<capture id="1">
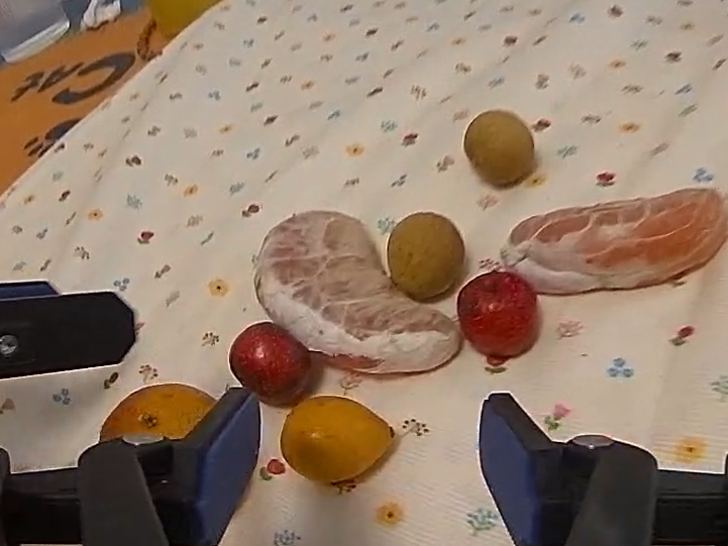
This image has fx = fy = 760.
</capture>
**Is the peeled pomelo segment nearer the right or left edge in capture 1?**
right

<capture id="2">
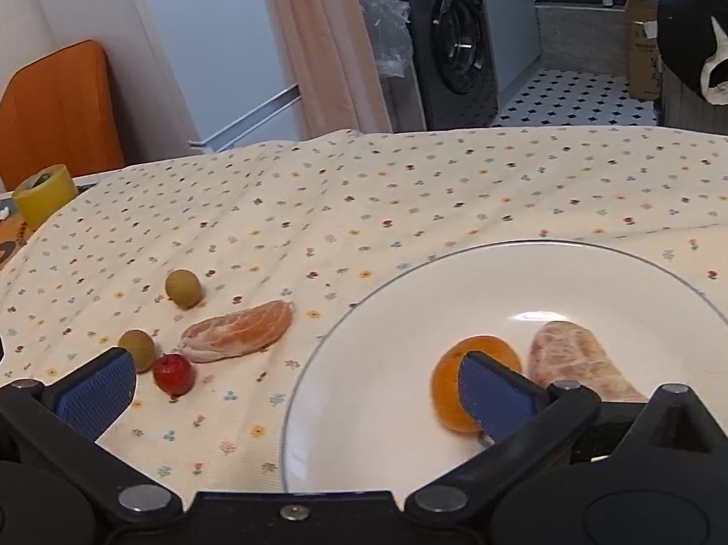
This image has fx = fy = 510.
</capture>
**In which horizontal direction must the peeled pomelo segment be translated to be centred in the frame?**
right

